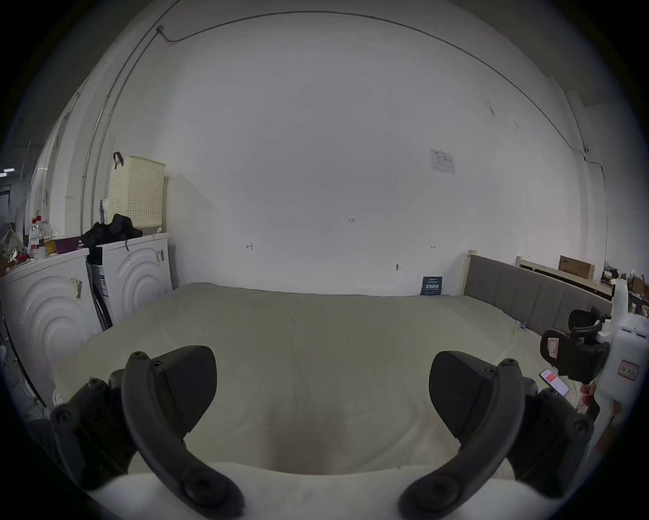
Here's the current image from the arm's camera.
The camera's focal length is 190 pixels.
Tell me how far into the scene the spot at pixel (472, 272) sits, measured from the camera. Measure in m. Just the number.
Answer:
1.133
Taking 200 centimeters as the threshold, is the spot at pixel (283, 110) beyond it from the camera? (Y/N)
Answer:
N
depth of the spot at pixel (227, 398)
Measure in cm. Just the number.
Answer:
36.0
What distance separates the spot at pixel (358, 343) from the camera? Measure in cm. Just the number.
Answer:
67.2
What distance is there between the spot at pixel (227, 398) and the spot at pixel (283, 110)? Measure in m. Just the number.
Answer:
1.499
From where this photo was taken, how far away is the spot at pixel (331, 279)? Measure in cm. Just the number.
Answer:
123.8
